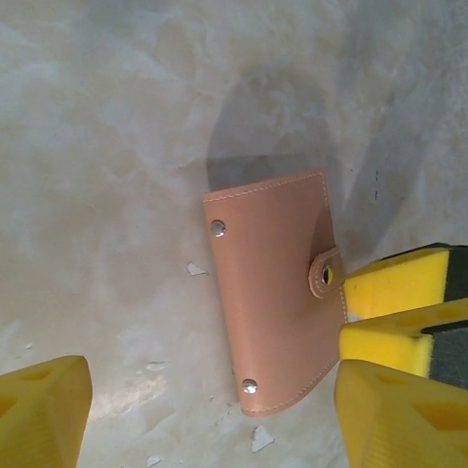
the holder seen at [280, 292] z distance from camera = 0.175 m.
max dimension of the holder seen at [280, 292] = 0.105 m.
